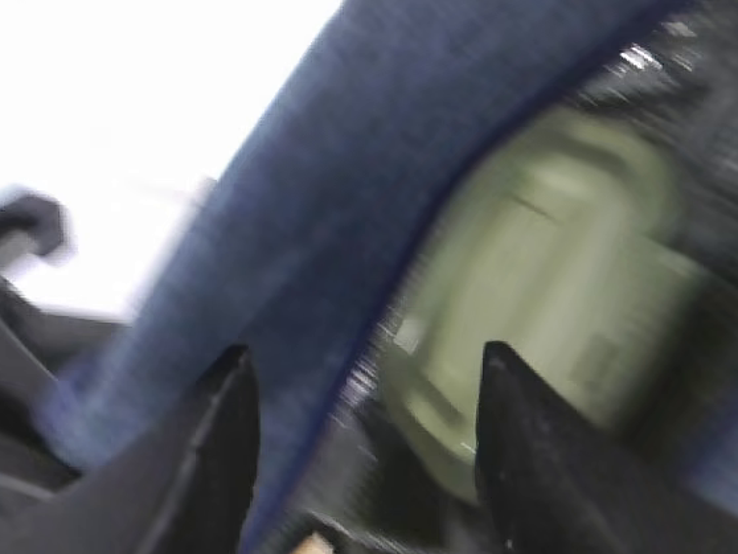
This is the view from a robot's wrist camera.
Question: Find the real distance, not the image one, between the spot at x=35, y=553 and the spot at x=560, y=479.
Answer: 0.056 m

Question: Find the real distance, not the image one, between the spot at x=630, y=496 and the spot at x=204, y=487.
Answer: 0.054 m

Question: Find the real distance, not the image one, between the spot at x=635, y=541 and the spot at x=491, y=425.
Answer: 0.044 m

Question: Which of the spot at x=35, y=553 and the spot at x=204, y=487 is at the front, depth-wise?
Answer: The spot at x=35, y=553

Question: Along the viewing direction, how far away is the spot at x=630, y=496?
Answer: 0.073 m

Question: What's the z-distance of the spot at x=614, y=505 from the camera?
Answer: 0.071 m

